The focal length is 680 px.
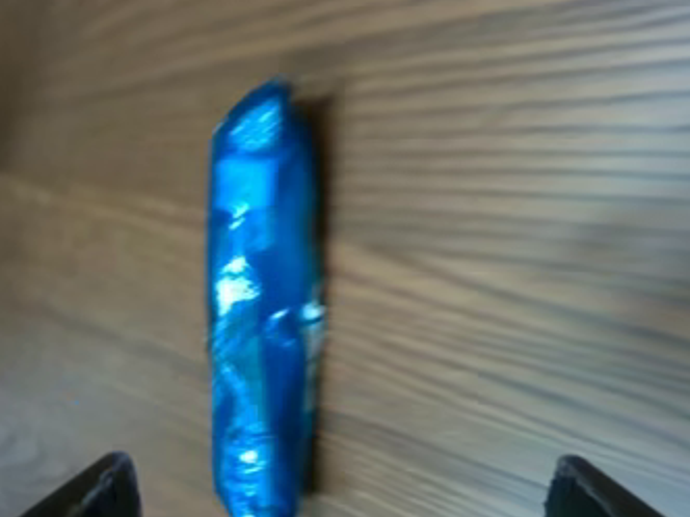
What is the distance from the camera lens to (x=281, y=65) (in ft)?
0.901

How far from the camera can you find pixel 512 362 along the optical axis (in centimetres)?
23.8

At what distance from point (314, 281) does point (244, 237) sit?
0.034 meters

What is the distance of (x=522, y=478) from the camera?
0.241 meters

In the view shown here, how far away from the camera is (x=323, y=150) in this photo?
0.883 ft

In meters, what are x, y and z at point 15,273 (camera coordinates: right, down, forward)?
(-0.195, 0.008, 0.398)

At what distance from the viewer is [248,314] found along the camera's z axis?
0.835 ft

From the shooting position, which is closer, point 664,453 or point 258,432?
point 664,453

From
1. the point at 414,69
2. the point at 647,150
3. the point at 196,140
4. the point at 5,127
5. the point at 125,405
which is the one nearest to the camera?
the point at 647,150

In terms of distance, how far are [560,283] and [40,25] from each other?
0.300m

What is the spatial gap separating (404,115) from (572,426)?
12.4 centimetres

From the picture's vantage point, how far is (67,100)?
0.351m

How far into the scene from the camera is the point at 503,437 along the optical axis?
0.798 feet

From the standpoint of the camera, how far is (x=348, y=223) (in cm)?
26.7

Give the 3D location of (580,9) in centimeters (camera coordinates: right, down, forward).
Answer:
(7.4, -7.9, 21.0)

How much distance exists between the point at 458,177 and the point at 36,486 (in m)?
0.336

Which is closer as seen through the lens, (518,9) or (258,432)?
(518,9)

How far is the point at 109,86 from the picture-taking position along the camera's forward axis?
33.2 centimetres

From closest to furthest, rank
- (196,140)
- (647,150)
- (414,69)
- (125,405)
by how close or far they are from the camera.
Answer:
(647,150)
(414,69)
(196,140)
(125,405)

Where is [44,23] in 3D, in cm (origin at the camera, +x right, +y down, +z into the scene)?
(-16.0, -12.5, 35.4)

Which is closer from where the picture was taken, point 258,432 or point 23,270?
point 258,432

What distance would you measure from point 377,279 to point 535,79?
0.307 feet

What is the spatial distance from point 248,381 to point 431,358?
0.070m
